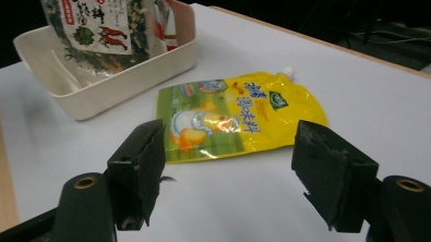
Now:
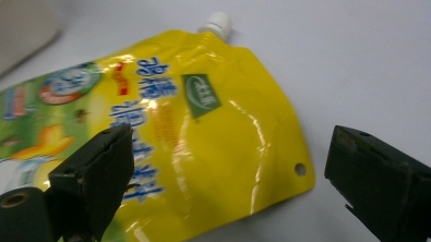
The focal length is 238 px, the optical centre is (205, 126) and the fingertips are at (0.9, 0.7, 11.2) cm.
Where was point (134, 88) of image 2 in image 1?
[246, 92]
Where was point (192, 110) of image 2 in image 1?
[273, 106]
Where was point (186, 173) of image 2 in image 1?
[271, 128]
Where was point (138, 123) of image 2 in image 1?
[249, 105]
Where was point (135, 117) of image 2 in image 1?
[248, 103]
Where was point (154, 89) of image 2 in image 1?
[256, 94]
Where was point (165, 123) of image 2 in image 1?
[261, 108]
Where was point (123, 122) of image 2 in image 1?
[243, 104]
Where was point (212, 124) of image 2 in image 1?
[283, 112]
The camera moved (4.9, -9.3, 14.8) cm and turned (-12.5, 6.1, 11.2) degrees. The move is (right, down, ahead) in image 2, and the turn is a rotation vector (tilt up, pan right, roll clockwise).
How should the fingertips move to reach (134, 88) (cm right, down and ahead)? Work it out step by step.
Match in image 1: (246, 92)
Lens distortion: small
With the camera's turn undone = (246, 92) rotated by (12.5, -6.1, -11.2) degrees = (209, 32)
Shift in x = 209 - 134 = 75 px
Pixels from centre = 209 - 205 = 4 px
Depth = (focal length * move right - pixels from centre * move ahead) / shift = (238 * 4.9 - 4 * 14.8) / 75 = (1166.2 - 59.2) / 75 = 1107 / 75 = 14.8 cm
Right of the camera = (x - centre x) * depth / focal length = (134 - 205) * 14.8 / 238 = -4.4 cm
Down from the camera = (y - centre y) * depth / focal length = (88 - 126) * 14.8 / 238 = -2.4 cm
From the fingertips = (right, down, depth) - fingertips = (-4.4, -2.4, 14.8) - (0.9, 0.7, 11.2) = (-5.3, -3.1, 3.6) cm
If I closed now, would that point be between the fingertips? no
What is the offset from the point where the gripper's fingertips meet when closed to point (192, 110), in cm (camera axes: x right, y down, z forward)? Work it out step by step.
Match in image 1: (273, 106)
Lens distortion: small
With the camera's turn undone = (273, 106) rotated by (12.5, -6.1, -11.2) degrees = (239, 42)
Shift in y = 42 - 110 = -68 px
Pixels from centre = 42 - 126 = -84 px
Depth = (focal length * move down - pixels from centre * move ahead) / shift = (238 * (-9.3) - (-84) * 14.8) / (-68) = (-2213.4 - (-1243.2)) / (-68) = -970.2 / (-68) = 14.3 cm
Right of the camera = (x - centre x) * depth / focal length = (192 - 205) * 14.3 / 238 = -0.8 cm
Down from the camera = (y - centre y) * depth / focal length = (110 - 126) * 14.3 / 238 = -1.0 cm
From the fingertips = (right, down, depth) - fingertips = (-0.8, -1.0, 14.3) - (0.9, 0.7, 11.2) = (-1.7, -1.7, 3.1) cm
If I closed now, would that point be between the fingertips? no
